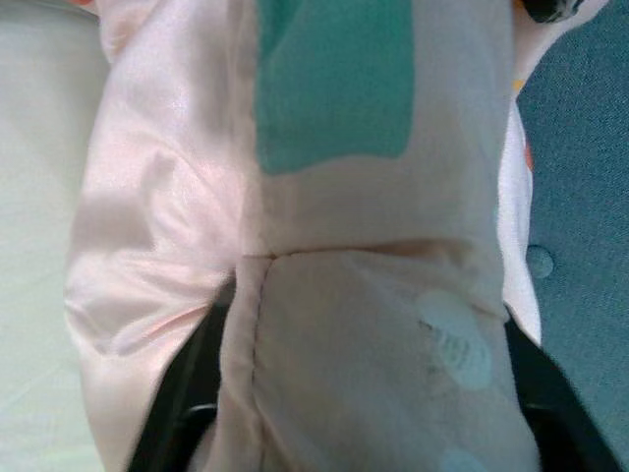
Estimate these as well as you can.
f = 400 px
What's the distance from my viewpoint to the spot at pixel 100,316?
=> 118 mm
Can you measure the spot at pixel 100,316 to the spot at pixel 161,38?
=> 80 mm
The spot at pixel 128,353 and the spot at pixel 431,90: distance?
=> 107 mm
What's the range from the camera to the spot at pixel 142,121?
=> 107 mm
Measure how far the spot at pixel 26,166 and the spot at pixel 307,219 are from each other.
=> 370 mm
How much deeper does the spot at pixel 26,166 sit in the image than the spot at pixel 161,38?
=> 236 mm
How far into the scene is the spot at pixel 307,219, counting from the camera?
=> 65 mm
